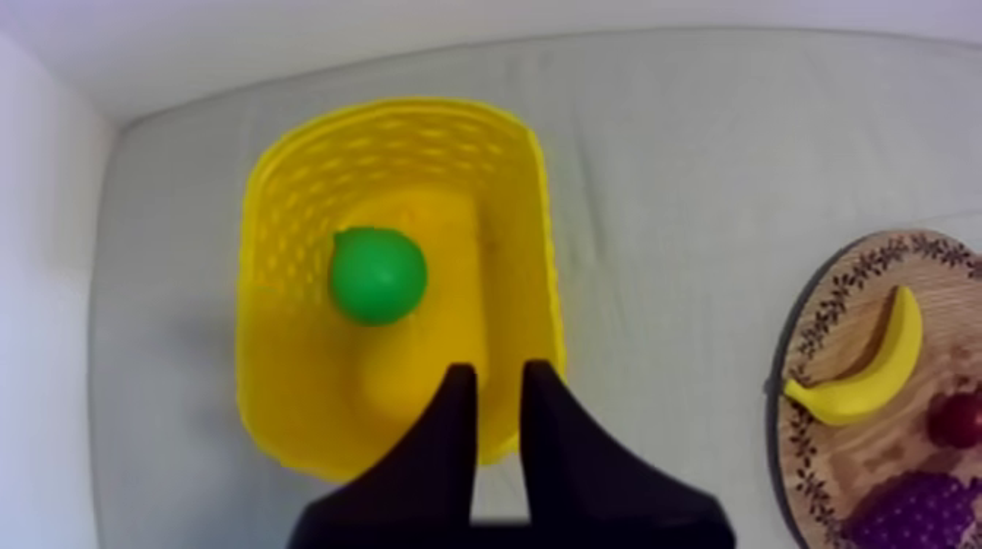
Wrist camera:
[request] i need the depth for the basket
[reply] 0.341 m.
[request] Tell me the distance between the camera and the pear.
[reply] 0.367 m.
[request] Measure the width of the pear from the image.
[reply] 0.065 m.
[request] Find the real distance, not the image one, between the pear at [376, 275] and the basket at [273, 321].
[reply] 0.074 m.
